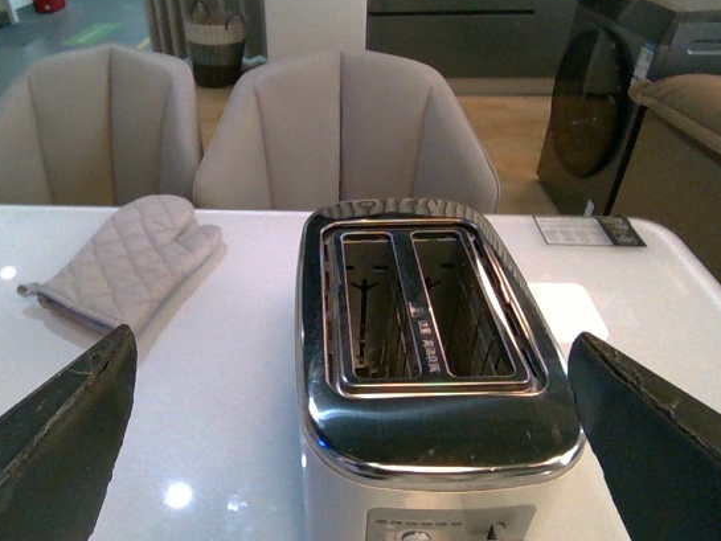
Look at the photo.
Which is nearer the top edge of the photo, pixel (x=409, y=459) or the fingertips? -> the fingertips
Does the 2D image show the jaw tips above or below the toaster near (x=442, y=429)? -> above
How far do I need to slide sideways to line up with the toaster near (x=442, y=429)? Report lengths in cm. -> 5.8 cm to the right
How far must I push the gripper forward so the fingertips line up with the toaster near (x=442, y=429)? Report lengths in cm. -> 10.0 cm
